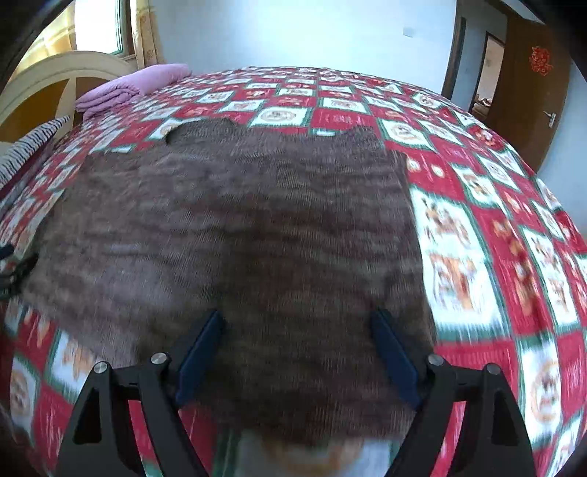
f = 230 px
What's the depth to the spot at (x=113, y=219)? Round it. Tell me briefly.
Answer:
16 cm.
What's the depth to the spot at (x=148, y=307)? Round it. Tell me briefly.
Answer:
11 cm.
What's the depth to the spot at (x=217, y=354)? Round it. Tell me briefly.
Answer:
10 cm.
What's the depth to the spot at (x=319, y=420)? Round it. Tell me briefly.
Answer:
8 cm.
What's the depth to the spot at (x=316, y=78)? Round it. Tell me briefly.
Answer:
55 cm.
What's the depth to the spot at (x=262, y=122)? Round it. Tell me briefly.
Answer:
28 cm.
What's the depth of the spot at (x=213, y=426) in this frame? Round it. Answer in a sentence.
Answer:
The spot at (x=213, y=426) sits about 8 cm away.
